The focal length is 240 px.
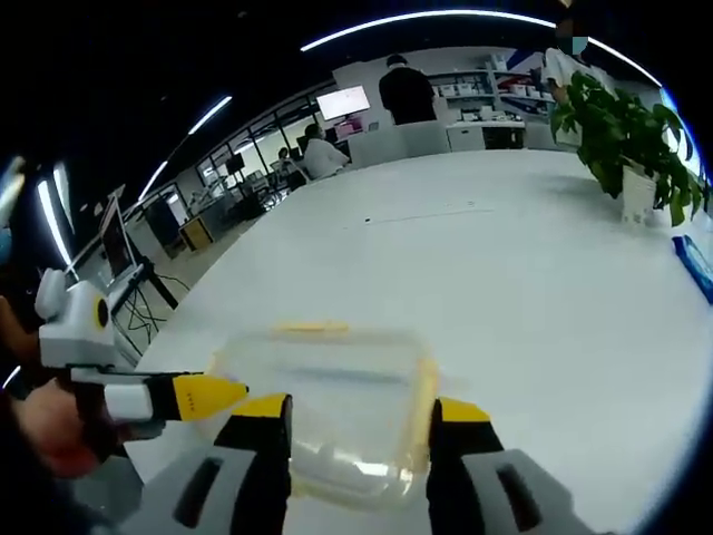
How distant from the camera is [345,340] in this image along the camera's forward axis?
0.245 metres

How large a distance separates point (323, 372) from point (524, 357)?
183 mm

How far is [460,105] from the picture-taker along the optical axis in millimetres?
3385

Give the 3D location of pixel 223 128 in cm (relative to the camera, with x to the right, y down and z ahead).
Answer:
(-330.3, -383.2, 404.8)

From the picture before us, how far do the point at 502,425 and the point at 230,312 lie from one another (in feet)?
1.378

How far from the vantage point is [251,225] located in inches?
158.83

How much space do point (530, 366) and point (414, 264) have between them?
19.9cm

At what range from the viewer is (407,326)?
235 millimetres

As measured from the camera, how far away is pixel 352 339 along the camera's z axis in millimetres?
244

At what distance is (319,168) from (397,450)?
7.924 ft

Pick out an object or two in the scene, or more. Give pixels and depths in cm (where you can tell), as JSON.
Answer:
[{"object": "large white table", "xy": [524, 279], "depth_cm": 22.3}, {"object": "potted green plant", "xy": [624, 139]}]

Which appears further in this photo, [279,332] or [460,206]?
[460,206]

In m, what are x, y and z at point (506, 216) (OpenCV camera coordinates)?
(0.253, -0.117, 0.331)

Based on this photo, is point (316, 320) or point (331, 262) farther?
point (331, 262)

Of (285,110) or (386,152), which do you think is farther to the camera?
(285,110)

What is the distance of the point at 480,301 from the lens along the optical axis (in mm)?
224

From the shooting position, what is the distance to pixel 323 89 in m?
3.949

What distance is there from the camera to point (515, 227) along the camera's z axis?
300mm
